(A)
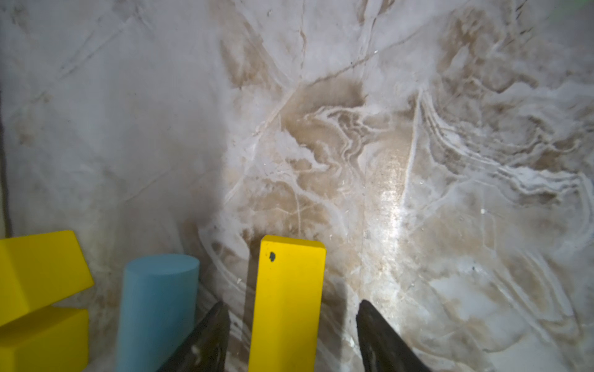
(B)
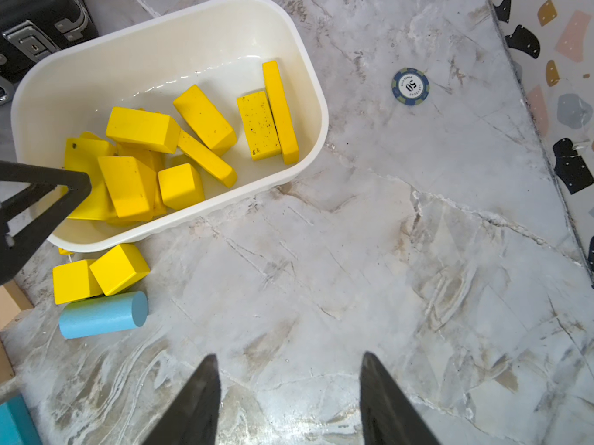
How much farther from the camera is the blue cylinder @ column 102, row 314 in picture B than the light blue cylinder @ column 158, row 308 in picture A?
16 cm
